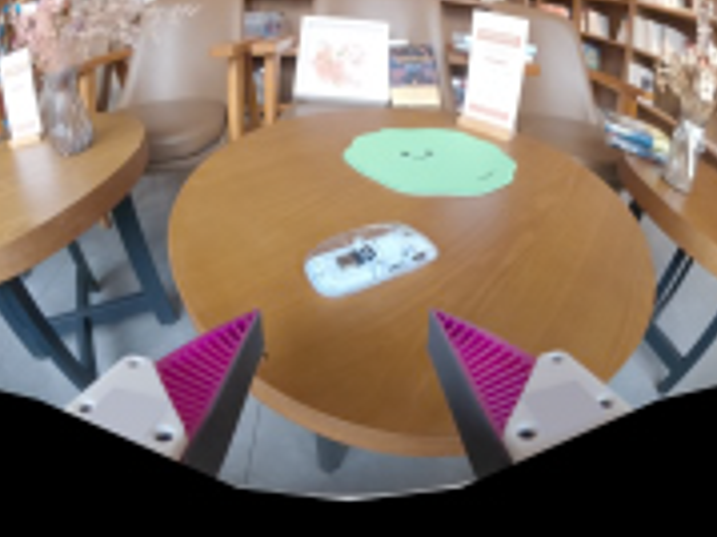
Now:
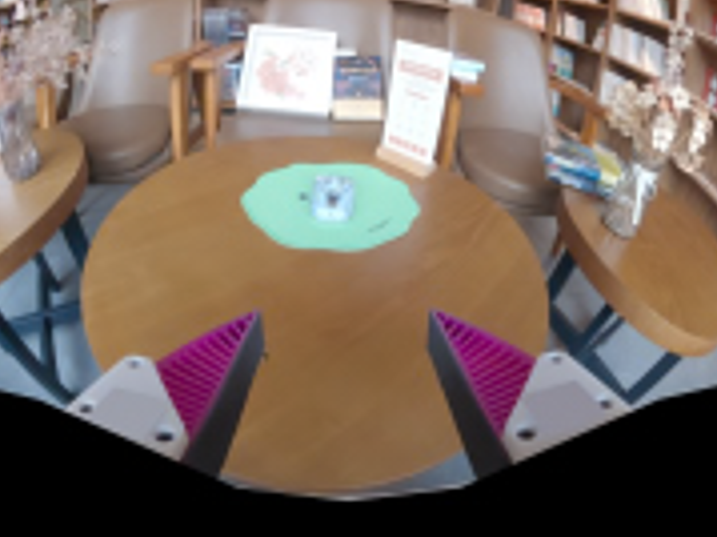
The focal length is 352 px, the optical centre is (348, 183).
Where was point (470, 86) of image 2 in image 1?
[529, 65]
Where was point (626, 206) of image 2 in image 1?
[679, 167]
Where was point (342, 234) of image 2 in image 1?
[453, 183]
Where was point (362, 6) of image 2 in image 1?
out of view
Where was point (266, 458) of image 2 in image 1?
hidden
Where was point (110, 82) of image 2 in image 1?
[153, 77]
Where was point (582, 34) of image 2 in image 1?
[606, 29]
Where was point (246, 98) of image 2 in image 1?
[303, 86]
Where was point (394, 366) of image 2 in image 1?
[545, 289]
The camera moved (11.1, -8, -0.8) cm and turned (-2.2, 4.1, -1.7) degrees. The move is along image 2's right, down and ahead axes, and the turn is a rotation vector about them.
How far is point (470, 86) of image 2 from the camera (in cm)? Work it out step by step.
Match in image 1: (529, 65)
Lens distortion: too large to triangulate
Estimated depth ~ 81.7 cm
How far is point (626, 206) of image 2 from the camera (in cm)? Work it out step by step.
Match in image 1: (679, 167)
Lens distortion: too large to triangulate
Estimated depth ~ 47.3 cm
